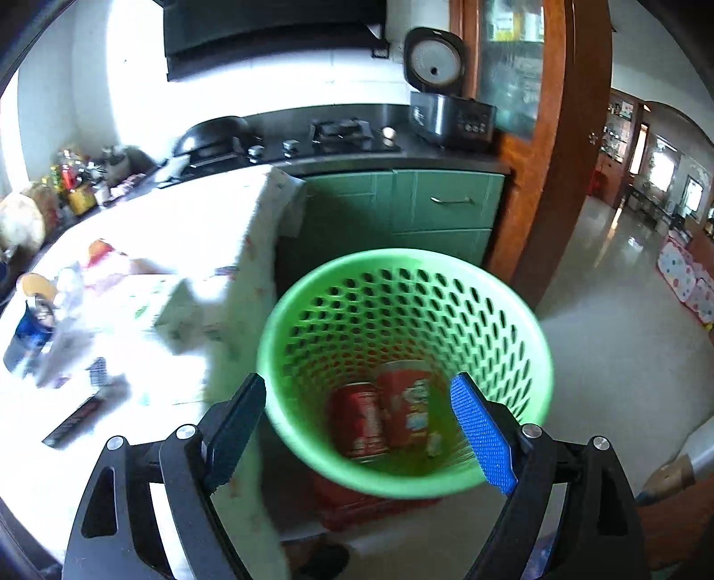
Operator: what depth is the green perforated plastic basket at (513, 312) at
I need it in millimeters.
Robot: The green perforated plastic basket at (513, 312) appears at a camera distance of 264 mm.
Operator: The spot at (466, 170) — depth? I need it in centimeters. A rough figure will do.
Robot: The spot at (466, 170) sits 72 cm from the camera.
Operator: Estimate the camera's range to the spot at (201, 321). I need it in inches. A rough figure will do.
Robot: Measured from the camera, the spot at (201, 321) is 9 in away.
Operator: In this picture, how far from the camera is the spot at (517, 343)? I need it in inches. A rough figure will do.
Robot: Measured from the camera, the spot at (517, 343) is 10 in away.
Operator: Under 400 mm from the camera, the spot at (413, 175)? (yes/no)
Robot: No.
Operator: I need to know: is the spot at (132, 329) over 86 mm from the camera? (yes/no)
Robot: Yes.
